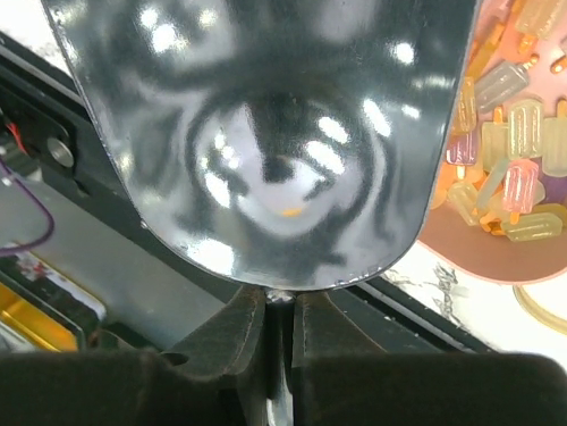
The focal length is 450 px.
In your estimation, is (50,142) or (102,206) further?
(102,206)

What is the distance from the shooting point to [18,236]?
625 mm

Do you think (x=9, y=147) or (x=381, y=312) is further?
(x=9, y=147)

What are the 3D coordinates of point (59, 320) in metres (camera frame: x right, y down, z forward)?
(-0.293, 0.141, 0.592)

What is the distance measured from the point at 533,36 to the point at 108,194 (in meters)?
0.378

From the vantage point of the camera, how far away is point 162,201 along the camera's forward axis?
10.0 cm

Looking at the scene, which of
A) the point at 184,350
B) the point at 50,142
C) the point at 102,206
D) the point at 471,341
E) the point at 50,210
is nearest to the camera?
the point at 184,350

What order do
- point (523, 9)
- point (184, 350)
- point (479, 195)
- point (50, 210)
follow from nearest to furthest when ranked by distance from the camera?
point (184, 350), point (523, 9), point (479, 195), point (50, 210)

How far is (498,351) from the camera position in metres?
0.311

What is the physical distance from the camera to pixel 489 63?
0.627 ft

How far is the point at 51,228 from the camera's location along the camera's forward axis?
49.7 cm

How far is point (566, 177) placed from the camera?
201 millimetres

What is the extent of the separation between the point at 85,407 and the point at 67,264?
2.075ft

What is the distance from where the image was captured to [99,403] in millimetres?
32

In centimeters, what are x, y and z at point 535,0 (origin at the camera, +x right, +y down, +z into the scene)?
(9.8, -8.2, 16.6)

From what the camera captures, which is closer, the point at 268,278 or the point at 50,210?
the point at 268,278

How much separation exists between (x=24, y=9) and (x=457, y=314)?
0.386 m

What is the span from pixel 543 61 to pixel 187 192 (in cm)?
16.8

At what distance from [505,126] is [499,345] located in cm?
17.6

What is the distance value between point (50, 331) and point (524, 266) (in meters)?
0.716

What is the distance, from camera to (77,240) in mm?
537

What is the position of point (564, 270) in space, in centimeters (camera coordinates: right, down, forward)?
(12.8, 2.6, 19.5)

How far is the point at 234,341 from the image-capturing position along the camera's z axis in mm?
85
